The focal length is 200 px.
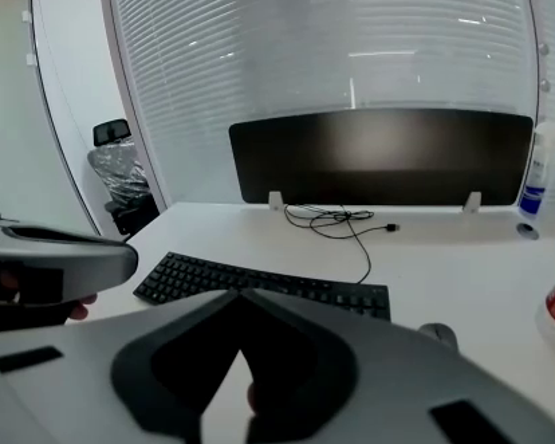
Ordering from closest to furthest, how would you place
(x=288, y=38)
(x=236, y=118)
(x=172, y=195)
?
(x=288, y=38), (x=236, y=118), (x=172, y=195)

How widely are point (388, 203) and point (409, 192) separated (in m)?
0.06

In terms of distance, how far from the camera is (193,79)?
1.516 feet

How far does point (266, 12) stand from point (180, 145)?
1.562ft

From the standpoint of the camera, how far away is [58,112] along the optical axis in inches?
30.58

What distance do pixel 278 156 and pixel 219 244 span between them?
26.7 centimetres

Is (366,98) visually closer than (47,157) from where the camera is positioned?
Yes

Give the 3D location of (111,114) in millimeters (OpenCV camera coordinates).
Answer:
(-1416, -915, 1229)

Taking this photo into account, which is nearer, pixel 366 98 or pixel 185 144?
pixel 366 98

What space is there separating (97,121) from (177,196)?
137.8 centimetres

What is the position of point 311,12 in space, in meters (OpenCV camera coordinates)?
(0.104, -0.462, 0.323)

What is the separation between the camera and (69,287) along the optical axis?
0.07 metres

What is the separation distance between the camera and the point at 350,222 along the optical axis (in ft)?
1.65

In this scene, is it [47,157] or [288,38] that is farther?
[47,157]

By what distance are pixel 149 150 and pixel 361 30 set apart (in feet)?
2.49

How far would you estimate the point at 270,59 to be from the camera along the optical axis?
0.40 metres

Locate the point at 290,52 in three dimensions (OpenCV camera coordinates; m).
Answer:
(0.047, -0.393, 0.386)

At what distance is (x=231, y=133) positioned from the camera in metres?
0.49

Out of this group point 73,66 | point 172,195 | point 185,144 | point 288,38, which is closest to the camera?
point 288,38

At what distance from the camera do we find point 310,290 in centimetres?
32.7

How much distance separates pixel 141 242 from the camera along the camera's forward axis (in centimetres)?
50.4

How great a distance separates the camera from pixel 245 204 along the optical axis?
25.16 inches

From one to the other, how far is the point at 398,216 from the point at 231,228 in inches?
16.97
